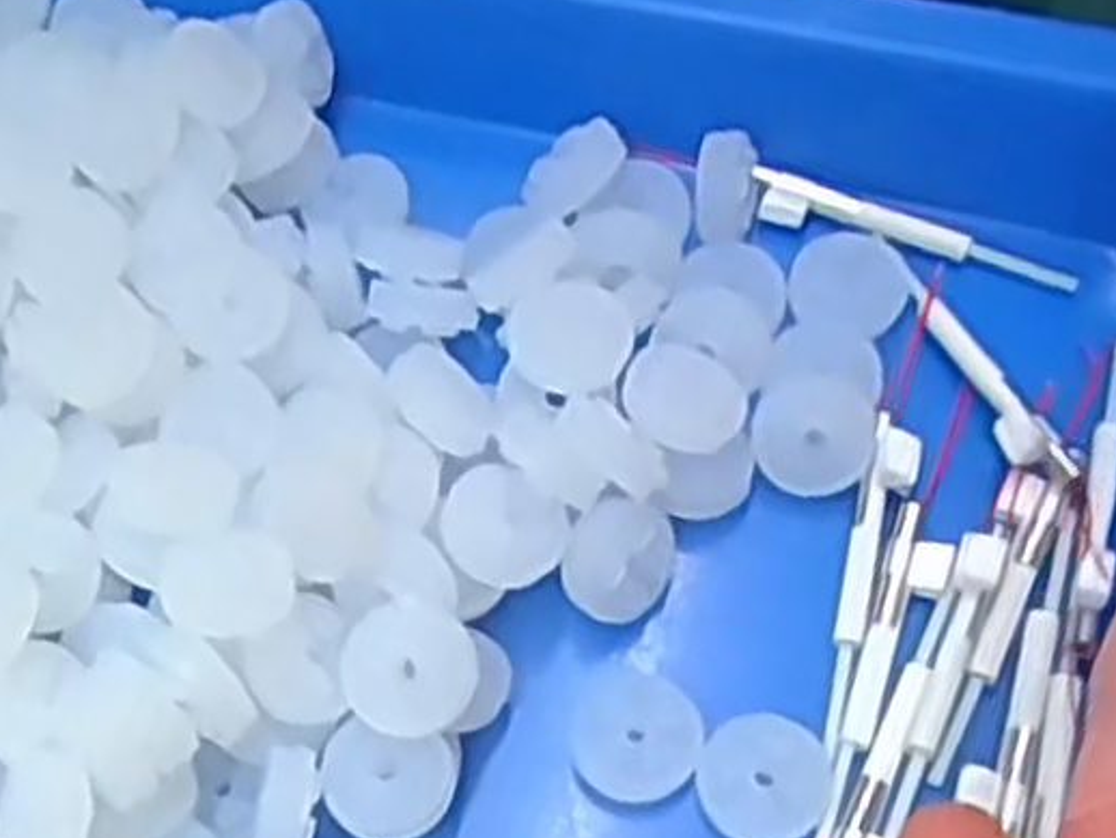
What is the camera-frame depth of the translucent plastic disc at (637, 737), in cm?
25.9
